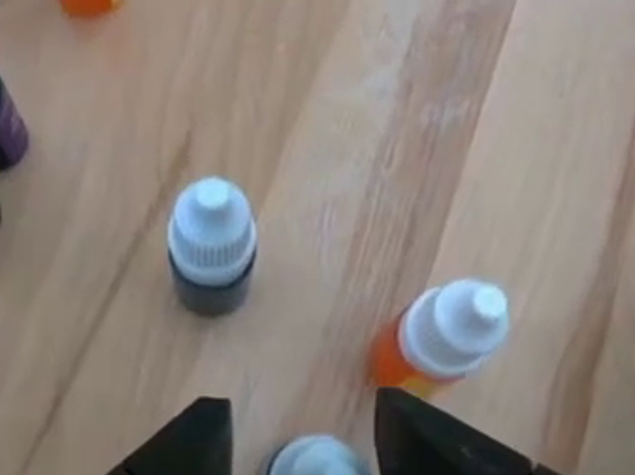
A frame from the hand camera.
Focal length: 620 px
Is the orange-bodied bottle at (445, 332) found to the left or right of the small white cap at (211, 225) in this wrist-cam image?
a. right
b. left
a
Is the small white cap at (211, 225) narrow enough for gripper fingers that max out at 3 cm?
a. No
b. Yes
b
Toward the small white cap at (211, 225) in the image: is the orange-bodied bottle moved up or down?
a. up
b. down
a
